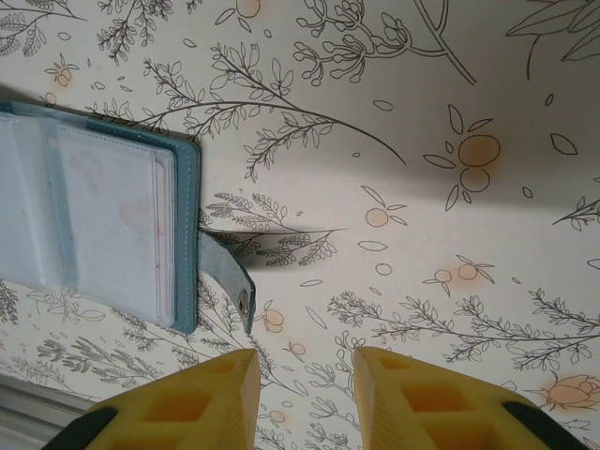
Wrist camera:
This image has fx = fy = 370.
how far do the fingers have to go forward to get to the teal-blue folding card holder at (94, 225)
9.3 cm

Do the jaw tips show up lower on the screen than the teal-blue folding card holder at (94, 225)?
yes

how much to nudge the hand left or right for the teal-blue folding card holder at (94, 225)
left: 10.3 cm

